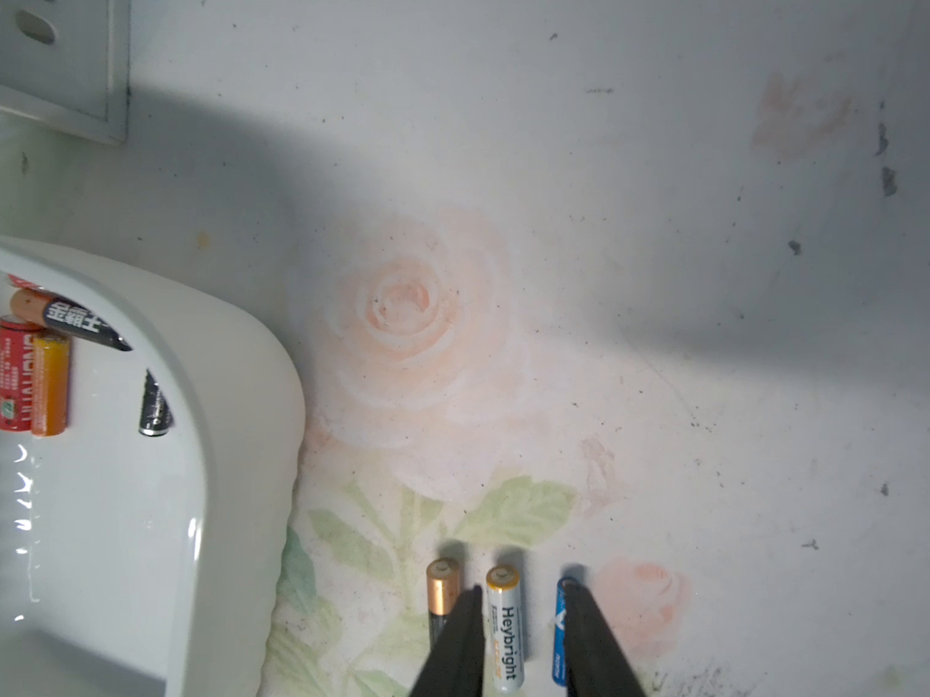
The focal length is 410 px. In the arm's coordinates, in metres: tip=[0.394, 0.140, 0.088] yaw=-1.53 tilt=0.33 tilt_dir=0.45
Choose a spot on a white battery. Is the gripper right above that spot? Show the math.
White battery: at (505, 620)
Where the gripper would land: (537, 468)
Gap right in the image ≈ -0.011 m
Gap up in the image ≈ -0.059 m
Image right, in the arm's axes = (cos(yaw), sin(yaw)) = (cos(-1.53), sin(-1.53)) = (0.041, -0.999)
Image up, in the arm's axes = (-sin(yaw), cos(yaw)) = (0.999, 0.041)
Move = gap right × image right + gap up × image up = -0.011 × (0.041, -0.999) + (-0.059) × (0.999, 0.041) = (-0.059, 0.009) m
New position = tip + move = (0.394, 0.140) + (-0.059, 0.009) = (0.335, 0.149) m
Distance to move = √((-0.059)² + 0.009²) = 0.060 m
Lined up (within 0.02 m)? 0.060 ≥ 0.02, so no
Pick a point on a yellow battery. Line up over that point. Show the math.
Yellow battery: at (52, 346)
Where the gripper would land: (537, 468)
Gap right in the image ≈ -0.211 m
Gap up in the image ≈ 0.044 m
Image right, in the arm's axes = (cos(yaw), sin(yaw)) = (cos(-1.53), sin(-1.53)) = (0.041, -0.999)
Image up, in the arm's axes = (-sin(yaw), cos(yaw)) = (0.999, 0.041)
Move = gap right × image right + gap up × image up = -0.211 × (0.041, -0.999) + 0.044 × (0.999, 0.041) = (0.035, 0.213) m
New position = tip + move = (0.394, 0.140) + (0.035, 0.213) = (0.429, 0.353) m
Distance to move = √(0.035² + 0.213²) = 0.216 m
Lined up to begin with (within 0.02 m)? 0.216 ≥ 0.02, so no
